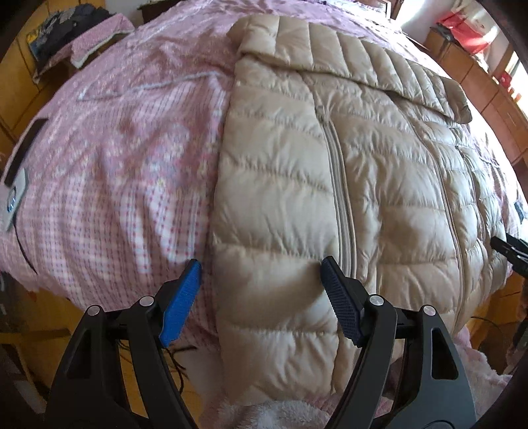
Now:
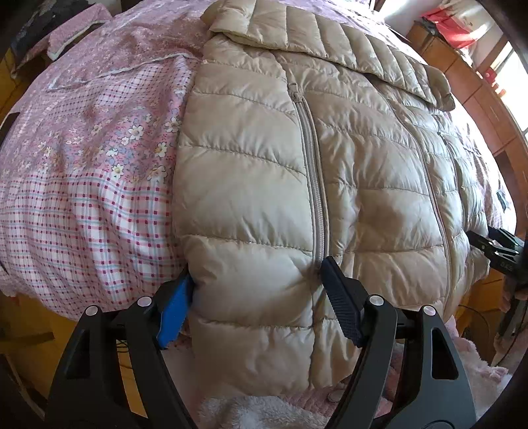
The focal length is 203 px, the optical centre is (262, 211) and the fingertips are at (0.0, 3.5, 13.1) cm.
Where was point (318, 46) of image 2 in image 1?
[342, 65]
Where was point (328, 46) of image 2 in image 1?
[351, 65]
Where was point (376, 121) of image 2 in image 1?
[396, 141]
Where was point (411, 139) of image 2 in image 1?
[428, 156]
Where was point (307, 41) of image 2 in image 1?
[331, 60]
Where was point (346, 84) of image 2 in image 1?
[368, 104]
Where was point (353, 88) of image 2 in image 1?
[375, 108]
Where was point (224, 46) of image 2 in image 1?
[255, 67]
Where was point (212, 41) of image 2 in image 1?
[243, 62]
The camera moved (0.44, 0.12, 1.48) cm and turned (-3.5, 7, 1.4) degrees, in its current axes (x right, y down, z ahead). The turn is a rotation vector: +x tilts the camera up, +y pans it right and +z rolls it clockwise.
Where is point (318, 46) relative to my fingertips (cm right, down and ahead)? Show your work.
Same point in image 1: (342, 65)
Lens distortion: too large to triangulate
Estimated depth ≈ 16.7 cm
Right of the camera ≈ 6.5 cm
Down from the camera ≈ -19.0 cm
Offset = (right, down, depth) − fingertips = (6.5, -19.0, 16.7) − (0.0, 3.5, 13.1) = (6.5, -22.5, 3.6) cm
Between the fingers? no
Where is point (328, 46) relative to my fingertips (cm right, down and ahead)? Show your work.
Same point in image 1: (351, 65)
Lens distortion: too large to triangulate
Estimated depth ≈ 16.7 cm
Right of the camera ≈ 7.7 cm
Down from the camera ≈ -19.2 cm
Offset = (right, down, depth) − fingertips = (7.7, -19.2, 16.7) − (0.0, 3.5, 13.1) = (7.7, -22.7, 3.6) cm
Between the fingers? no
